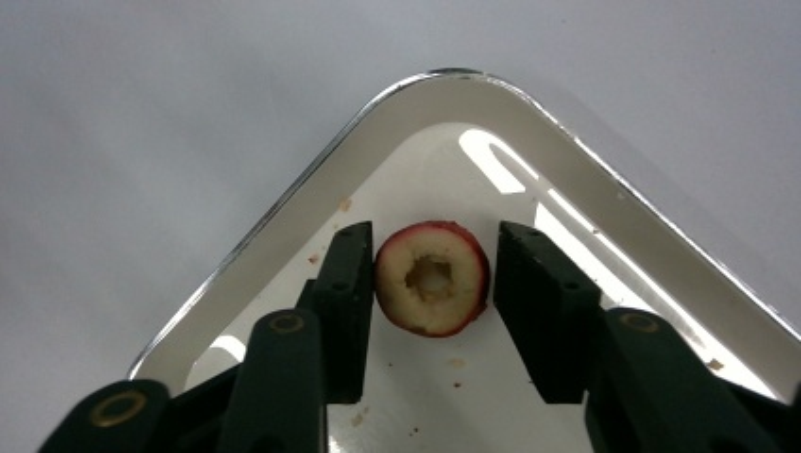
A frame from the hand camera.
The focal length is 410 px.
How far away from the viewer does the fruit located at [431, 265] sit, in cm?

Its depth is about 9.5 cm.

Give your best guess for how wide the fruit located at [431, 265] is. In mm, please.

Looks like 23 mm.

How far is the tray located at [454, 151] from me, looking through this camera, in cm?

About 11.8 cm from the camera.

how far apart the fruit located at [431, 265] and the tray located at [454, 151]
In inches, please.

I get 1.5 in.

